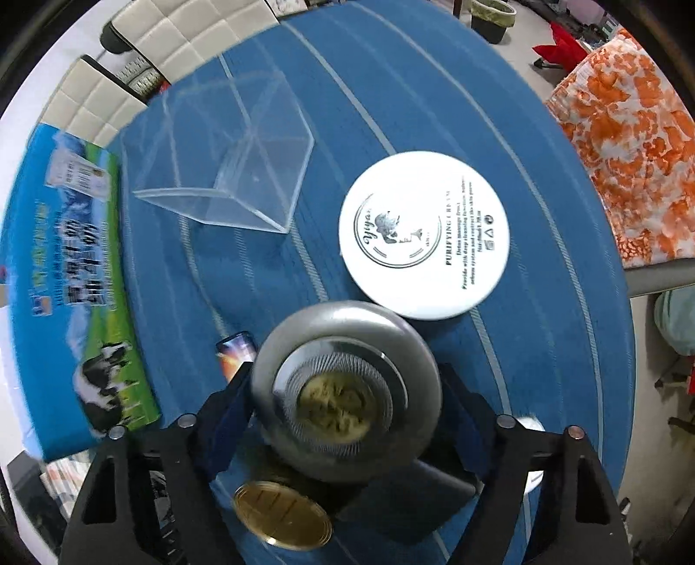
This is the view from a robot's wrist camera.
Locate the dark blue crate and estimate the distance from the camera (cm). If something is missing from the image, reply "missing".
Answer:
missing
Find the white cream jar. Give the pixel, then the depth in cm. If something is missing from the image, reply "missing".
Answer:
[424, 235], 9 cm
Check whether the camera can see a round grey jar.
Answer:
yes
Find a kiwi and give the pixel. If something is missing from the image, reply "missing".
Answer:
missing
